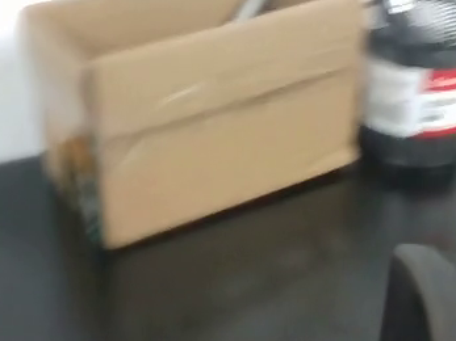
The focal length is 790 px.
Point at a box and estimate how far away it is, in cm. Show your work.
Position in the image: (216, 120)
Endpoints: (42, 133), (360, 63)
Span in pixels = √((360 - 42)² + (133 - 63)²) = 326 px
Physical span ≈ 22.0 cm
Distance from the camera = focal length × physical span / span in pixels = 790 × 22.0 / 326 = 53.3 cm
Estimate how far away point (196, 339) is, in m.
0.440
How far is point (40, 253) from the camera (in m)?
0.512
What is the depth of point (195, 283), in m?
0.481
